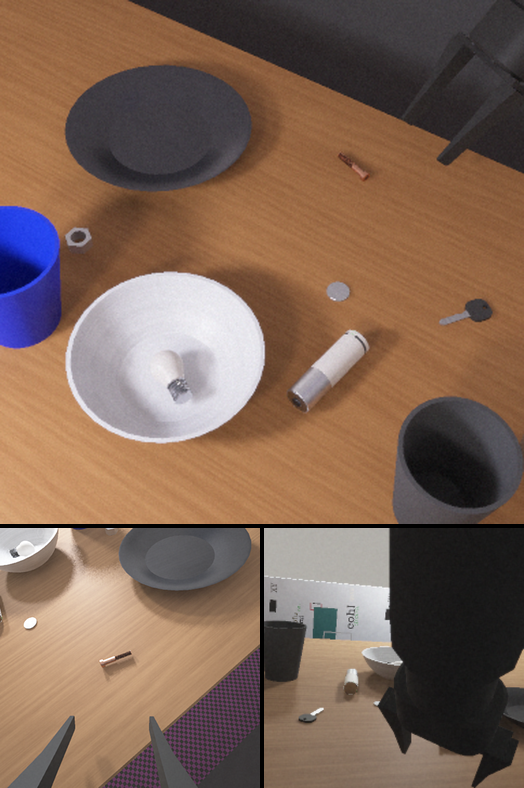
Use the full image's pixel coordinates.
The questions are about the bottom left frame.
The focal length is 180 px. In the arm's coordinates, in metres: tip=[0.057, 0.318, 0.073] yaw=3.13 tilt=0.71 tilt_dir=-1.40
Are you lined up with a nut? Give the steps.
Nut: at (111, 531)
Going straight down, the gripper lands at: (115, 723)
Gap right in the image ≈ -0.014 m
Gap up in the image ≈ 0.310 m
Image right, in the arm's axes = (cos(yaw), sin(yaw)) = (cos(3.13), sin(3.13)) = (-1.000, 0.012)
Image up, in the arm's axes = (-sin(yaw), cos(yaw)) = (-0.012, -1.000)
Move = gap right × image right + gap up × image up = -0.014 × (-1.000, 0.012) + 0.310 × (-0.012, -1.000) = (0.010, -0.310) m
Goal = tip + move = (0.057, 0.318) + (0.010, -0.310) = (0.067, 0.008) m
Length of the move = √(0.010² + (-0.310)²) = 0.310 m
Lined up (within 0.02 m)? 0.310 ≥ 0.02, so no
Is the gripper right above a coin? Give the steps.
Coin: at (30, 623)
Going straight down, the gripper lands at: (115, 723)
Gap right in the image ≈ -0.124 m
Gap up in the image ≈ 0.133 m
Image right, in the arm's axes = (cos(yaw), sin(yaw)) = (cos(3.13), sin(3.13)) = (-1.000, 0.012)
Image up, in the arm's axes = (-sin(yaw), cos(yaw)) = (-0.012, -1.000)
Move = gap right × image right + gap up × image up = -0.124 × (-1.000, 0.012) + 0.133 × (-0.012, -1.000) = (0.122, -0.134) m
Goal = tip + move = (0.057, 0.318) + (0.122, -0.134) = (0.179, 0.184) m
Length of the move = √(0.122² + (-0.134)²) = 0.181 m
Lined up (within 0.02 m)? 0.181 ≥ 0.02, so no
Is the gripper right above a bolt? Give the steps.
Bolt: at (114, 658)
Going straight down, the gripper lands at: (115, 723)
Gap right in the image ≈ -0.002 m
Gap up in the image ≈ 0.066 m
Image right, in the arm's axes = (cos(yaw), sin(yaw)) = (cos(3.13), sin(3.13)) = (-1.000, 0.012)
Image up, in the arm's axes = (-sin(yaw), cos(yaw)) = (-0.012, -1.000)
Move = gap right × image right + gap up × image up = -0.002 × (-1.000, 0.012) + 0.066 × (-0.012, -1.000) = (0.001, -0.066) m
Goal = tip + move = (0.057, 0.318) + (0.001, -0.066) = (0.058, 0.252) m
Length of the move = √(0.001² + (-0.066)²) = 0.066 m
Lined up (within 0.02 m)? 0.066 ≥ 0.02, so no
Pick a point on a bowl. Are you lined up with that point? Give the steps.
Bowl: at (11, 539)
Going straight down, the gripper lands at: (115, 723)
Gap right in the image ≈ -0.199 m
Gap up in the image ≈ 0.317 m
Image right, in the arm's axes = (cos(yaw), sin(yaw)) = (cos(3.13), sin(3.13)) = (-1.000, 0.012)
Image up, in the arm's axes = (-sin(yaw), cos(yaw)) = (-0.012, -1.000)
Move = gap right × image right + gap up × image up = -0.199 × (-1.000, 0.012) + 0.317 × (-0.012, -1.000) = (0.195, -0.319) m
Goal = tip + move = (0.057, 0.318) + (0.195, -0.319) = (0.252, -0.001) m
Length of the move = √(0.195² + (-0.319)²) = 0.374 m
Lined up (within 0.02 m)? 0.374 ≥ 0.02, so no
